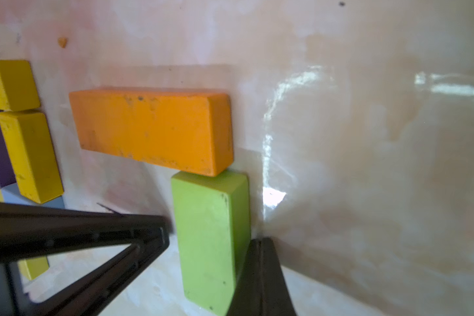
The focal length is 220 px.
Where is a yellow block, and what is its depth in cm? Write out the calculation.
Position in the image: (9, 89)
Edge pixels: (4, 60), (4, 109)
Apparent size = 109 - 60 = 49 px
Real size ≈ 3.0 cm
Depth = focal length × real size / apparent size = 220 × 3.0 / 49 = 13.5 cm
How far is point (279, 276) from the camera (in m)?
0.073
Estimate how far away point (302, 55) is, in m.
0.074
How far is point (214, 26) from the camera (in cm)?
8.5
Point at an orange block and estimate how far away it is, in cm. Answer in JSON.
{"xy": [162, 127], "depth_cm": 8.7}
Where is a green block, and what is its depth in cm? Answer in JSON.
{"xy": [212, 206], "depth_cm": 8.5}
